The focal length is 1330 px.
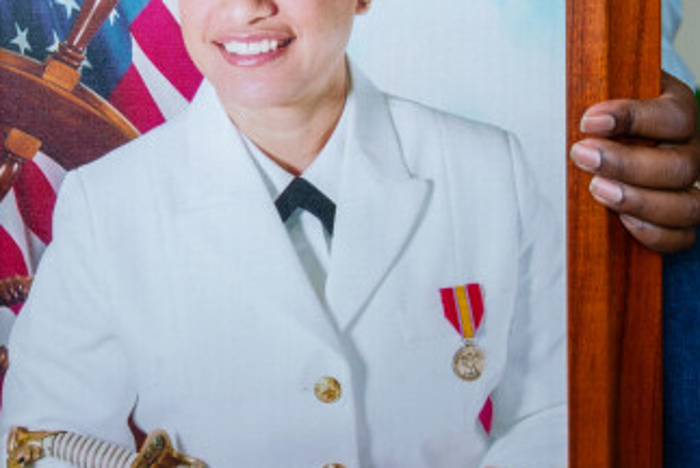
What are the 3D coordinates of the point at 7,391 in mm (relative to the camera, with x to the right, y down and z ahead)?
(-200, 92, 789)

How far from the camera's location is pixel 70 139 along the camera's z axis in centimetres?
78

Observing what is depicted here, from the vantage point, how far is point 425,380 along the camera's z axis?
79 centimetres

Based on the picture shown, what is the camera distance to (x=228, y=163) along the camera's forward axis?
79 cm

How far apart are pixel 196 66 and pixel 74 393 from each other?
0.67 ft

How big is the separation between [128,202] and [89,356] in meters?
0.09

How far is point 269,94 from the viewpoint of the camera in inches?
31.0

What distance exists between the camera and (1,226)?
778 mm

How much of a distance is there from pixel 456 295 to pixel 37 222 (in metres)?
0.25

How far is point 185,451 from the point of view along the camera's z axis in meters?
0.80

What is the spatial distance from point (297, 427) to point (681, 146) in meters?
0.28

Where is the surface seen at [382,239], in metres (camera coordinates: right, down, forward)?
(0.02, 0.00, 0.79)

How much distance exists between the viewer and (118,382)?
792 millimetres

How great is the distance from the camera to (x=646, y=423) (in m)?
0.80

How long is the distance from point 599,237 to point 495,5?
0.49ft

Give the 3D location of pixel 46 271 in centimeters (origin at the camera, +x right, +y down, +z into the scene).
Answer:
(-18, 2, 78)

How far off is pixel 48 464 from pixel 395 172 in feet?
0.87

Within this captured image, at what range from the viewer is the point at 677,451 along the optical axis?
873 millimetres
